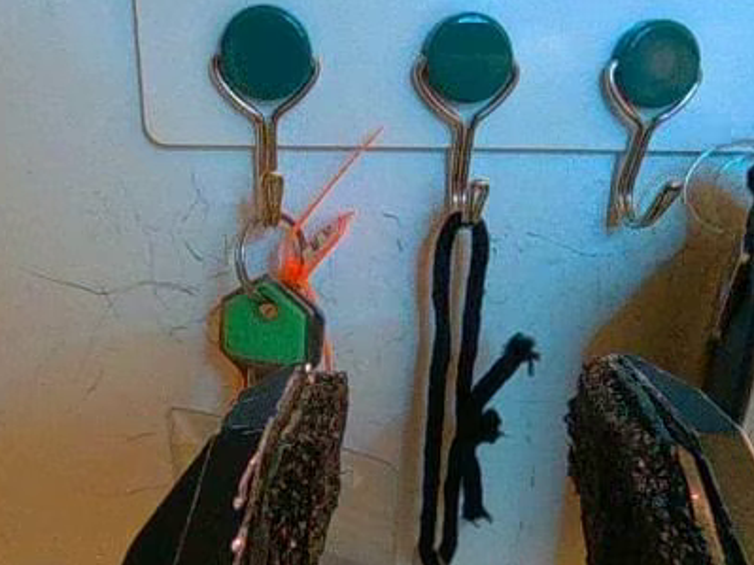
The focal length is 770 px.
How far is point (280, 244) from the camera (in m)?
0.134
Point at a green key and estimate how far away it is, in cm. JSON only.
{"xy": [274, 327], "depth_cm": 12.6}
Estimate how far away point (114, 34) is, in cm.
11.9
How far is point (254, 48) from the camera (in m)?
0.119
